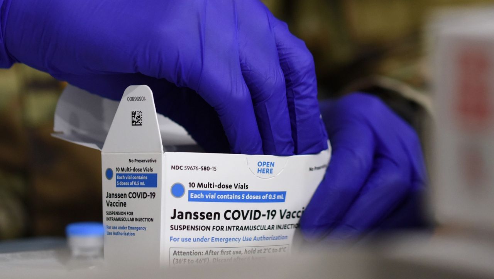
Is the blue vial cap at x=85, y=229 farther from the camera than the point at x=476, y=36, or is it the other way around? blue vial cap at x=85, y=229
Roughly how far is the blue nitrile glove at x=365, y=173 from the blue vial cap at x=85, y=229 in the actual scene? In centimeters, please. 12.2
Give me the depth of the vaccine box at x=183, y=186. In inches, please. 9.7
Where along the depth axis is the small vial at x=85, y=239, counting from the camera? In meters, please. 0.261
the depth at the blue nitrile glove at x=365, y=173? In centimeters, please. 29.3
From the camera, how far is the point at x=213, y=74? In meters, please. 0.252
